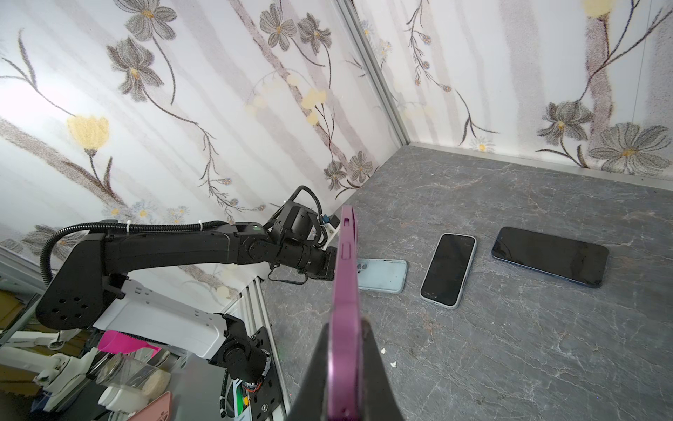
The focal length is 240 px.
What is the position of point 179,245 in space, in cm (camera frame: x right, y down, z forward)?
(-27.1, 6.6, 38.8)

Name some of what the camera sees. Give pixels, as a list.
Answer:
- phone [346,262]

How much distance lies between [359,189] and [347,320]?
2.640 feet

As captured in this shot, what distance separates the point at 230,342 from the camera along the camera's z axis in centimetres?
47.7

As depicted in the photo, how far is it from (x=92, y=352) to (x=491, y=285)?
1.610m

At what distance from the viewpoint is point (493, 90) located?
55.6cm

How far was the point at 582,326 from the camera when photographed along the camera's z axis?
12.93 inches

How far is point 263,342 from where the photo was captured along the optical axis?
60.7 cm

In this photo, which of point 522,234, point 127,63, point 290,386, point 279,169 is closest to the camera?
point 522,234

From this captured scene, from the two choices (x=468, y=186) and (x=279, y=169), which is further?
(x=279, y=169)

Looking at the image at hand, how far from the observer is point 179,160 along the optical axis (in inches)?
25.33

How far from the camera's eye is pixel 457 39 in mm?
543

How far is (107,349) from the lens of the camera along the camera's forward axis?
73.1 centimetres

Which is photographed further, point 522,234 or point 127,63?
point 127,63

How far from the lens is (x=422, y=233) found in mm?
583

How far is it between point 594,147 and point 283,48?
764 millimetres

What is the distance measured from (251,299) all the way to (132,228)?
0.475m

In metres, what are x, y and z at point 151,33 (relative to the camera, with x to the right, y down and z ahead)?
(-0.448, -0.363, 0.549)
